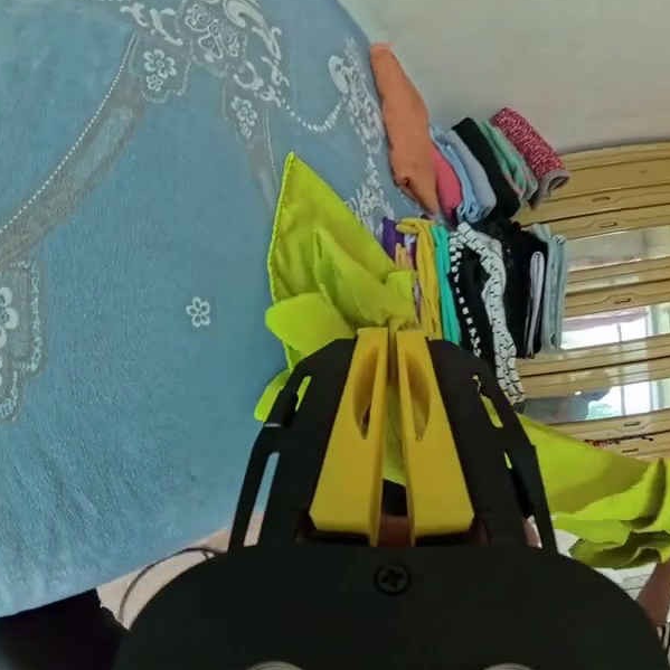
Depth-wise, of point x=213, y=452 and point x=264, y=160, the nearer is point x=213, y=452.
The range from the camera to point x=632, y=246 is 1.174 m.
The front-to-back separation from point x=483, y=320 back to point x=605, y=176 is 0.663 m.
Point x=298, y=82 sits 0.423 m from the camera.
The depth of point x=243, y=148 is 0.327 m.
